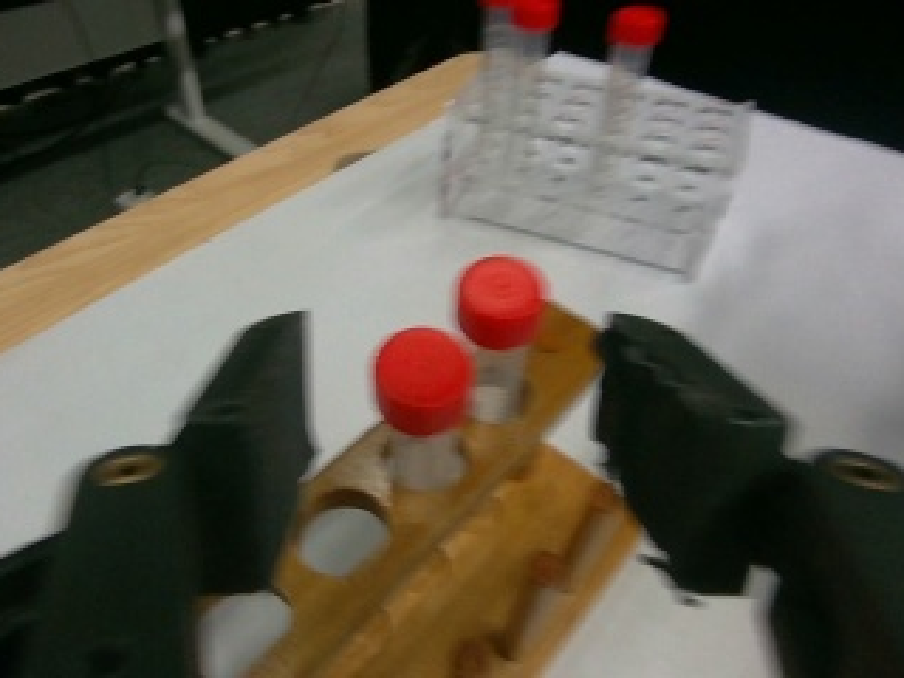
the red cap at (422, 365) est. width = 18 millimetres
